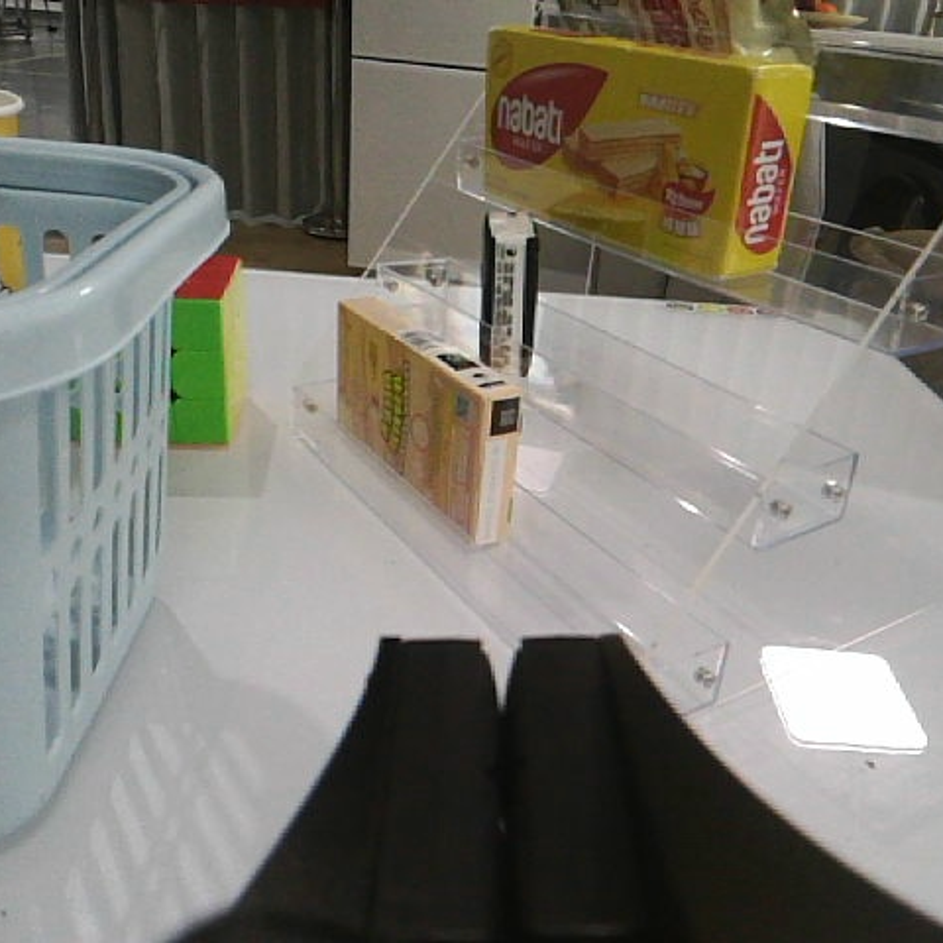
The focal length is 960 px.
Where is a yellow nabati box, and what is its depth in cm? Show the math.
Location: (655, 148)
Edges: (627, 246), (652, 46)
Apparent span = √((652 − 627)² + (246 − 46)²) = 202 px
Physical span ≈ 9.1 cm
Depth = focal length × physical span ÷ apparent span = 960 × 9.1 ÷ 202 = 43.2 cm
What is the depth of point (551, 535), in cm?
50.6
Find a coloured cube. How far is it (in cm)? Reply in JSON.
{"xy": [209, 313], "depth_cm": 52.7}
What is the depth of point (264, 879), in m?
0.072
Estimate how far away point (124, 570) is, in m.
0.364
